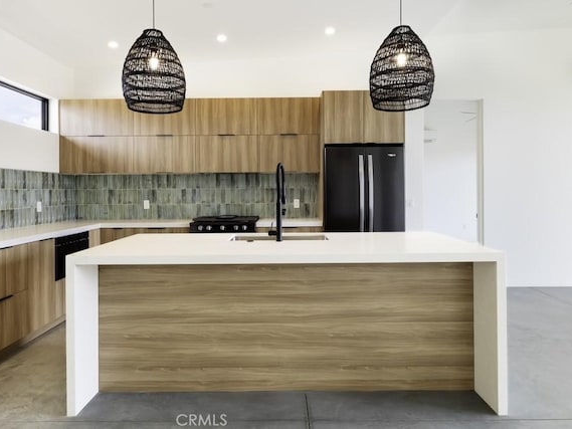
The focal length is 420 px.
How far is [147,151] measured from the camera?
4.86 m

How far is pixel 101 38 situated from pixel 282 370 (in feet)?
12.1

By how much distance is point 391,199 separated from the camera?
4.55 meters

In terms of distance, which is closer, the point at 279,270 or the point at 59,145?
the point at 279,270

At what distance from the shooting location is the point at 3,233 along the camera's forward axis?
11.5 ft

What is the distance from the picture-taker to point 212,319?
96.7 inches

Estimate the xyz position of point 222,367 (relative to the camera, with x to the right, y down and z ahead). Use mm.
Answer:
(-376, 906, 2472)

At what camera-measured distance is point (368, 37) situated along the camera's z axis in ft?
15.2

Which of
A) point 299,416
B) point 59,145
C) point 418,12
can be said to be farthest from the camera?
point 59,145

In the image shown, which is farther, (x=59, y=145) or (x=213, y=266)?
(x=59, y=145)

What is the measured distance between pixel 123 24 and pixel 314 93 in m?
2.28

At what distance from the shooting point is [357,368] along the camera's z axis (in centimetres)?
249

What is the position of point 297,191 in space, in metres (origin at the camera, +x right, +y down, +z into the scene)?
(0.14, -0.29, 5.29)

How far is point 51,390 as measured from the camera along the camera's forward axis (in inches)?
98.3

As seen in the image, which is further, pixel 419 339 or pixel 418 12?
pixel 418 12

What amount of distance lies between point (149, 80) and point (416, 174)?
11.4ft

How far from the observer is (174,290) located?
2.44 meters

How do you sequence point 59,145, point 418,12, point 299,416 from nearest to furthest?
point 299,416 < point 418,12 < point 59,145

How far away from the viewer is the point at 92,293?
7.71ft

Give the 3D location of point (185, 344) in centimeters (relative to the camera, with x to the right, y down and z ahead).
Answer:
(-59, 77, 246)

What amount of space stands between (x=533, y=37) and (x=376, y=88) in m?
3.58

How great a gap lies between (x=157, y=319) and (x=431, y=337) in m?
1.62

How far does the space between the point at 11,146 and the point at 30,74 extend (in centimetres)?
89
